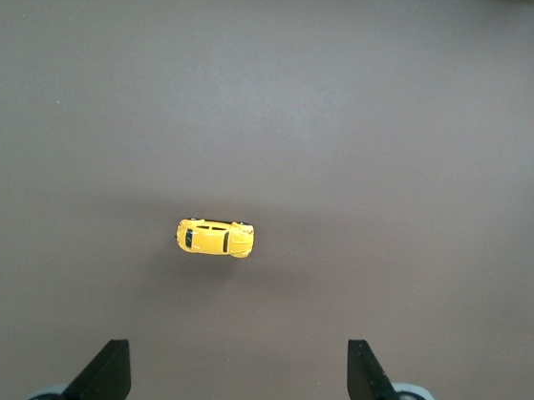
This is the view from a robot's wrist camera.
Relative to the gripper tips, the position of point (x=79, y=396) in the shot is lower.
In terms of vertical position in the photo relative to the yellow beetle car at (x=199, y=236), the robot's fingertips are further down.
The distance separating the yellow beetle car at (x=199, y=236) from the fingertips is 0.34 meters.
